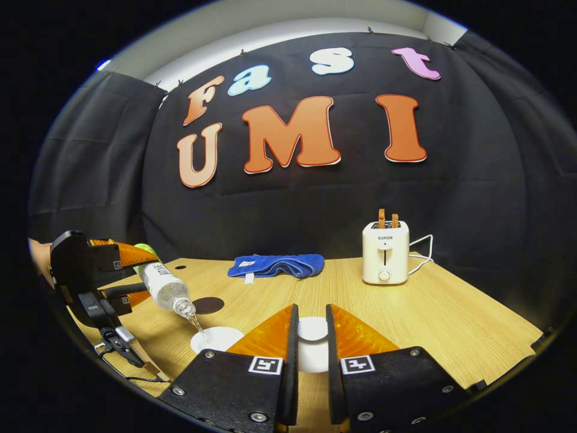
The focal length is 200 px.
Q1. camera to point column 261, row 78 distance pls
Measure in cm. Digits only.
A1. 65.3

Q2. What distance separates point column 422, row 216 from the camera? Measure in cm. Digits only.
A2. 50.7

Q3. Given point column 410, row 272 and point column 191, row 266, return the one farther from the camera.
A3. point column 191, row 266

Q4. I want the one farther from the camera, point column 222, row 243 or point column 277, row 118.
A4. point column 222, row 243

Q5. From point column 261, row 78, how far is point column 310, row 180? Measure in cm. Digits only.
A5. 61.4

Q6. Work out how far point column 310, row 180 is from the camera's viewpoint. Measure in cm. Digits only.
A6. 62.8

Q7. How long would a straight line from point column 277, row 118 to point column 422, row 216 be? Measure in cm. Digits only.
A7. 64.5

